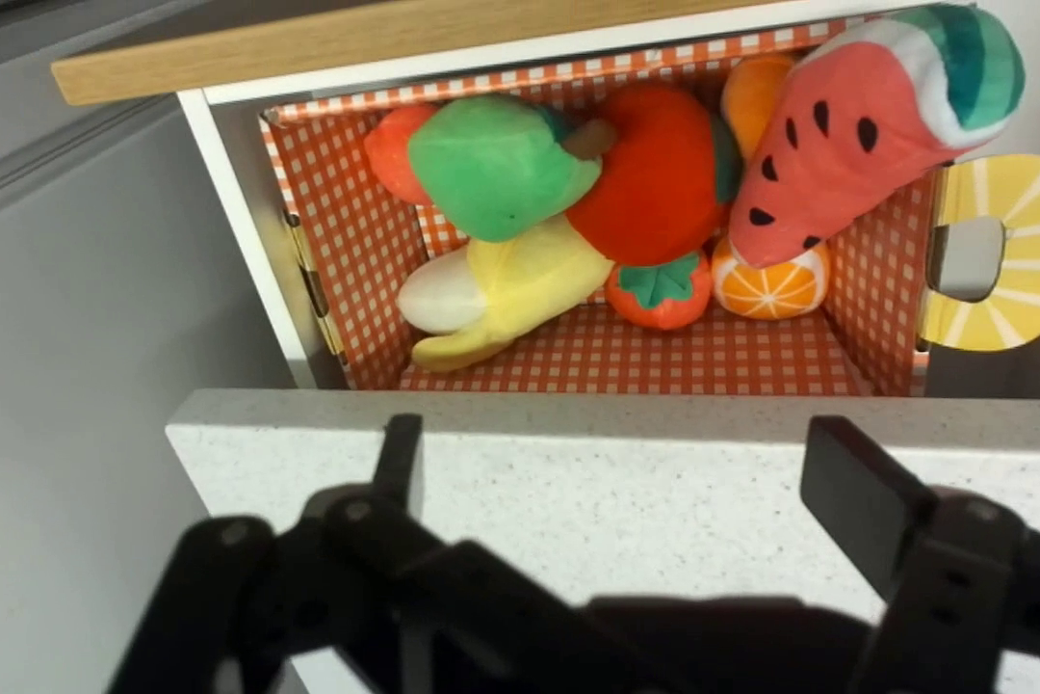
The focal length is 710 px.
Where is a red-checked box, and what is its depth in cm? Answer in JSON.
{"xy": [626, 360], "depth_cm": 37.9}
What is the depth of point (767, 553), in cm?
29.3
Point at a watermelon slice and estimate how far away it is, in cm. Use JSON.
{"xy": [846, 145], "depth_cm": 21.2}
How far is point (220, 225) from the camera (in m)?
0.498
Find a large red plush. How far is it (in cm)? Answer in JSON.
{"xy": [649, 173], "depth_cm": 29.1}
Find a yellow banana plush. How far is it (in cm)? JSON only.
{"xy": [538, 276], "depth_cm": 35.8}
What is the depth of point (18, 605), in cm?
35.6
